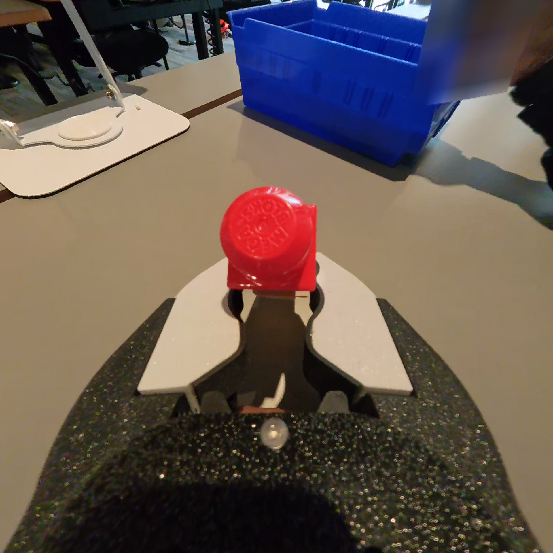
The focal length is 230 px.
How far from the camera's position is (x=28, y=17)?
921mm

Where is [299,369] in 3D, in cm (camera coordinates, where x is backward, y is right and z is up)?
(-16.2, 1.6, -6.5)

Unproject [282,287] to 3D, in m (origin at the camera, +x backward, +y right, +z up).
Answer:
(-0.079, 0.002, -0.004)

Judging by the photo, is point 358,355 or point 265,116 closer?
point 358,355

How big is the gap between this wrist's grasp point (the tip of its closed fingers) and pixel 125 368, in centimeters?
9.6

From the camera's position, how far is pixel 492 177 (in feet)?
1.008

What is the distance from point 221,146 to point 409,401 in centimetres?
34.5

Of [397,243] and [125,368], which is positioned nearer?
[125,368]

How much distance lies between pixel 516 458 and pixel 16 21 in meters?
1.770

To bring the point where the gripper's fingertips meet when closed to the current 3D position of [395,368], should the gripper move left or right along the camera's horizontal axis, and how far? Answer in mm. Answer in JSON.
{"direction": "right", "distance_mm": 35}

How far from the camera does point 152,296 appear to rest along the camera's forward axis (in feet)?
0.612

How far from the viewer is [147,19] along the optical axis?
49.81 inches

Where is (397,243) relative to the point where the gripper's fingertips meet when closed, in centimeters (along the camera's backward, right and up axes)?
(-8.9, 12.2, 2.3)

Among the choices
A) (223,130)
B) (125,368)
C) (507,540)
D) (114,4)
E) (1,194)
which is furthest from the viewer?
(114,4)

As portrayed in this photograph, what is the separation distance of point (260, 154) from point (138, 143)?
0.515ft

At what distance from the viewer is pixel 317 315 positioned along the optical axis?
0.284 ft

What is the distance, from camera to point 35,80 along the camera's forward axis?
4.080 ft

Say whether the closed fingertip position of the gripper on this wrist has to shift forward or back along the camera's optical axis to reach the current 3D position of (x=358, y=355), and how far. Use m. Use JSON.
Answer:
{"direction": "back", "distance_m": 0.072}

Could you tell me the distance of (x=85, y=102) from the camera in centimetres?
34.9

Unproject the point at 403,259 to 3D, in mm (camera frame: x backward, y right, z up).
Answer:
(-222, 122, 16)

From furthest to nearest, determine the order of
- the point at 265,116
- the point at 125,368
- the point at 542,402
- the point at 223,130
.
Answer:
the point at 265,116 > the point at 223,130 > the point at 542,402 > the point at 125,368

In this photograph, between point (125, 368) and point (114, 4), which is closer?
point (125, 368)

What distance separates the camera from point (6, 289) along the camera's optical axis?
0.599 feet

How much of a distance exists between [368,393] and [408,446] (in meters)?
0.015

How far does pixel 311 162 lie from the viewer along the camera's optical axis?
11.97 inches

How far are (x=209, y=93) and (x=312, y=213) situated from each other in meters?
0.455
